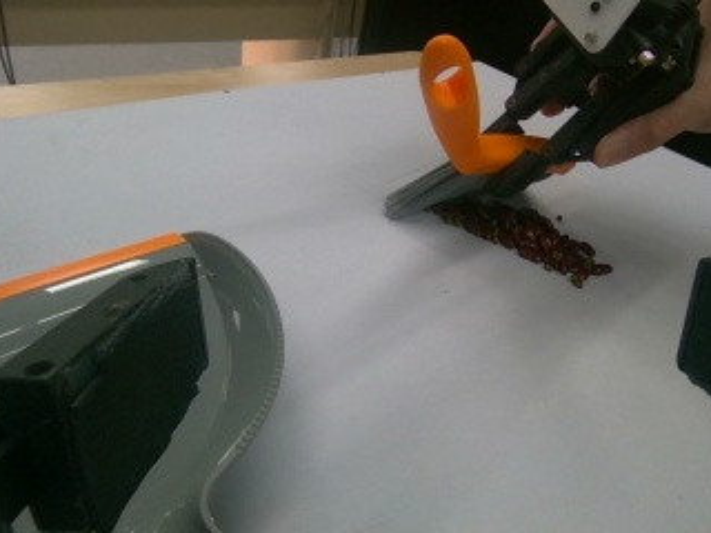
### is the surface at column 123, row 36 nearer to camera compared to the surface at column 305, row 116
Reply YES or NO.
NO

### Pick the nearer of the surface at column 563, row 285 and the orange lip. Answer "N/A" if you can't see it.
the orange lip

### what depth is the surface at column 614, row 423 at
~21.6 centimetres

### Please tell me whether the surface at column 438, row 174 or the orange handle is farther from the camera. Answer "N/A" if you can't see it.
the surface at column 438, row 174

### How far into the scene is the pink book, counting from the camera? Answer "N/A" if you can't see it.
N/A

